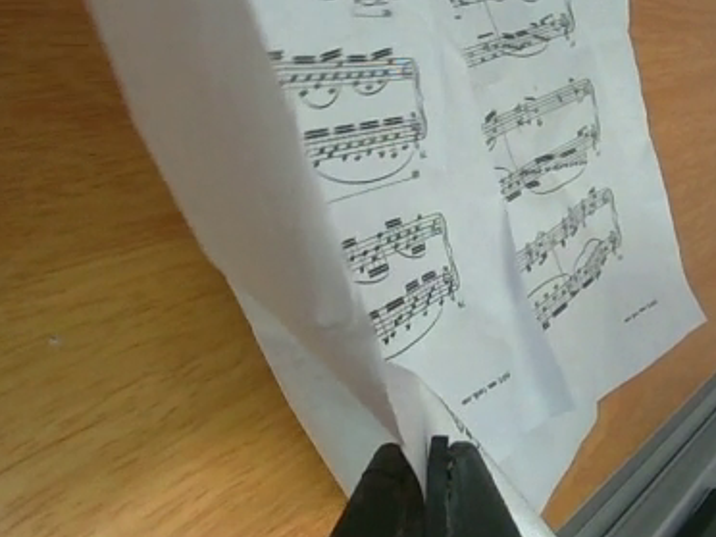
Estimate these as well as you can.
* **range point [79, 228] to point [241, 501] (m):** 0.071
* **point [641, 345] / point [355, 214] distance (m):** 0.184
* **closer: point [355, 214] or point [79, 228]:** point [79, 228]
